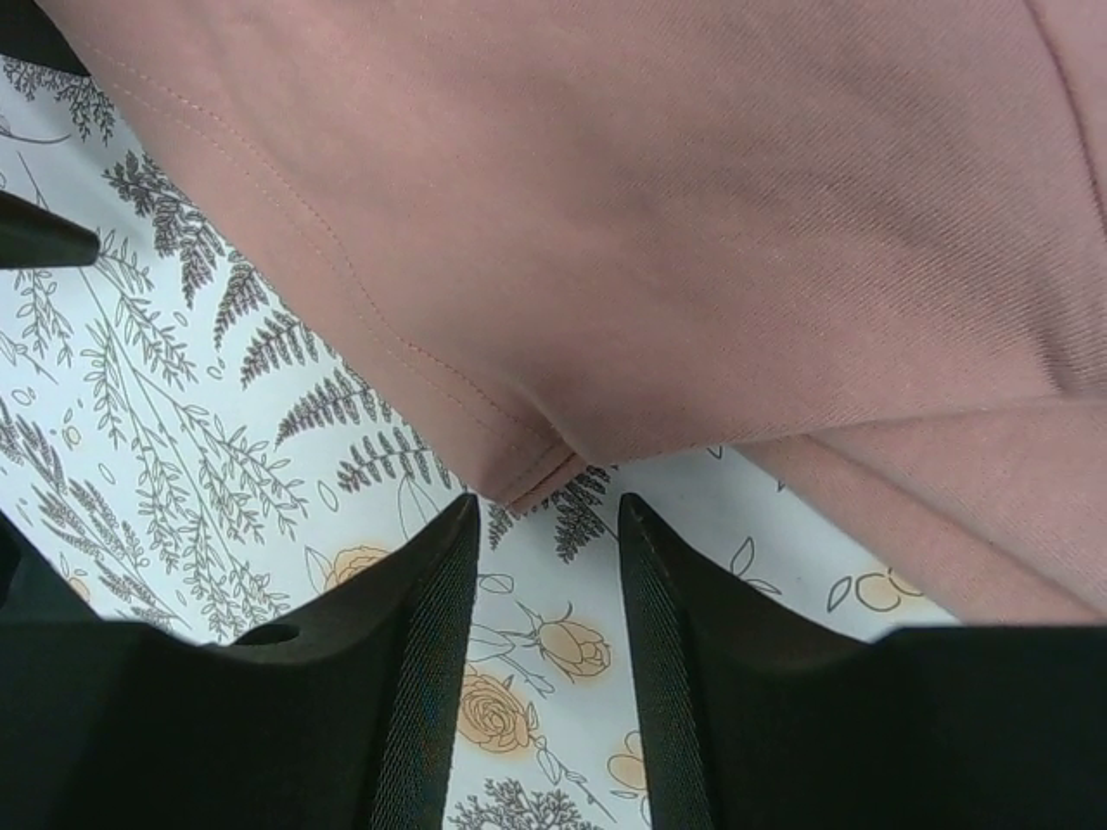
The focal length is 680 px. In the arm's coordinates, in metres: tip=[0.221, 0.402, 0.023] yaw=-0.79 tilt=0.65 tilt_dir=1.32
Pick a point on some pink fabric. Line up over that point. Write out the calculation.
Pink fabric: pixel (755, 223)
Spot straight below the gripper: (560, 496)
Error right in the picture ≈ 0.039 m
Error up in the picture ≈ 0.061 m
Picture right, in the arm's axes = (cos(yaw), sin(yaw)) = (cos(-0.79), sin(-0.79)) = (0.704, -0.710)
Picture up, in the arm's axes = (-sin(yaw), cos(yaw)) = (0.710, 0.704)
Move = error right × picture right + error up × picture up = 0.039 × (0.704, -0.710) + 0.061 × (0.710, 0.704) = (0.071, 0.015) m
Target = tip + move = (0.221, 0.402) + (0.071, 0.015) = (0.292, 0.417) m
Distance to move = √(0.071² + 0.015²) = 0.073 m
Lined up before moving (within 0.02 m)? 0.073 ≥ 0.02, so no
